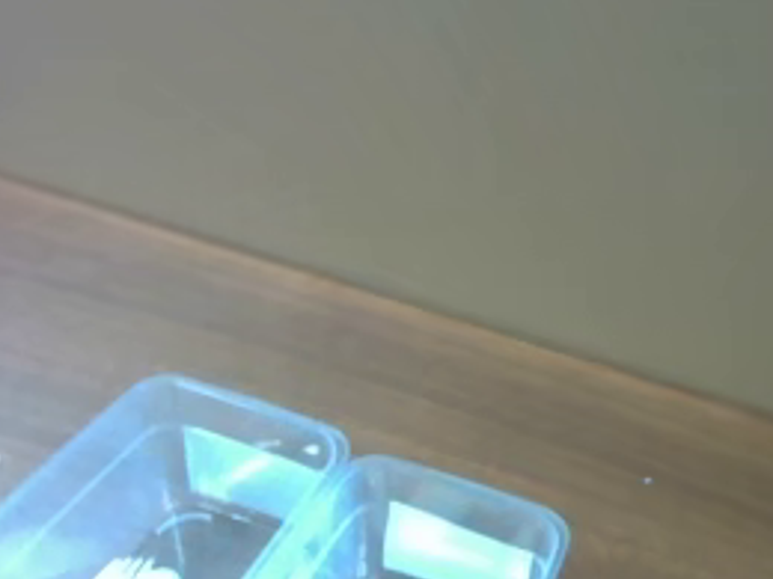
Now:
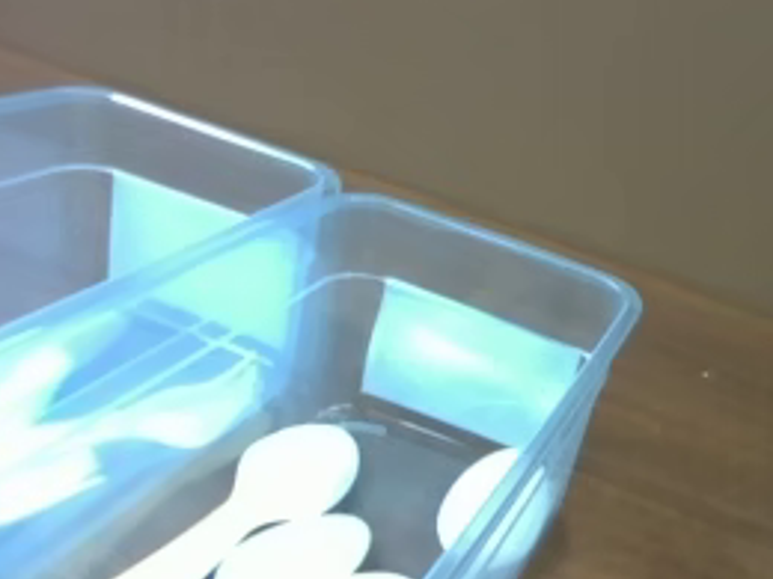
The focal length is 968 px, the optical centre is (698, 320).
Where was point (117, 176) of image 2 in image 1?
[185, 430]
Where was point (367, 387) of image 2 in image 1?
[387, 564]
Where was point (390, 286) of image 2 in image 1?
[395, 506]
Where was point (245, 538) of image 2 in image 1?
out of view
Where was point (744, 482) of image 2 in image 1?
out of view
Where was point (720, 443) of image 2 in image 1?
[654, 556]
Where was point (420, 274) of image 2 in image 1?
[414, 502]
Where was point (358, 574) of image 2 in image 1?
out of view
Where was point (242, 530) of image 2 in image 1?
out of view
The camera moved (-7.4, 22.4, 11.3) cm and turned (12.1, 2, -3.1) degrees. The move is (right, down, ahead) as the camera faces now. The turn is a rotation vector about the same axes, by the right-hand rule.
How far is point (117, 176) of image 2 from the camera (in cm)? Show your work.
Match in image 1: (185, 430)
Lens distortion: small
Without the rotation = (185, 430) rotated by (-12.1, -2, 3.1) degrees = (105, 618)
Disparity in y = 618 − 176 = 442 px
Pixels from centre = 618 − 320 = 298 px
Depth = (focal length × move down − pixels from centre × move ahead) / disparity = (968 × 22.4 − 298 × 11.3) / 442 = (21683.2 − 3367.4) / 442 = 18315.8 / 442 = 41.4 cm
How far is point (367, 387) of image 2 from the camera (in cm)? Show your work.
Match in image 1: (387, 564)
Lens distortion: small
Without the rotation = (387, 564) rotated by (-12.1, -2, 3.1) degrees = (303, 782)
Disparity in y = 782 − 387 = 395 px
Pixels from centre = 782 − 320 = 462 px
Depth = (focal length × move down − pixels from centre × move ahead) / disparity = (968 × 22.4 − 462 × 11.3) / 395 = (21683.2 − 5220.6) / 395 = 16462.6 / 395 = 41.7 cm
